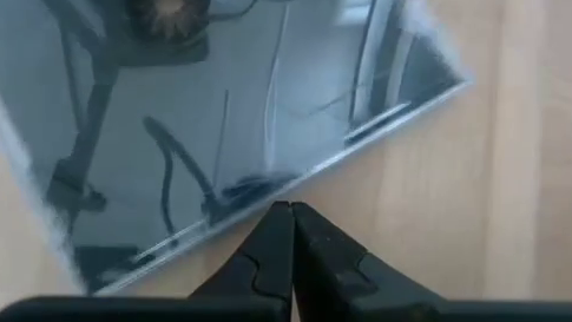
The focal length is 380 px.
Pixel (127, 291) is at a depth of 11.0 centimetres.
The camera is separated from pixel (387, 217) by 11.0 centimetres.
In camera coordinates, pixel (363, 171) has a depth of 11.3 centimetres.
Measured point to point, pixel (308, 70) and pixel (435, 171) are 4.8 centimetres apart.
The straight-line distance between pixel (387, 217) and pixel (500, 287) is 3.6 centimetres.
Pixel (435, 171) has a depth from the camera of 11.3 centimetres.
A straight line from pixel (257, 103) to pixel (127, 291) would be 7.0 centimetres long.
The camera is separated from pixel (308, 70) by 12.2 centimetres.
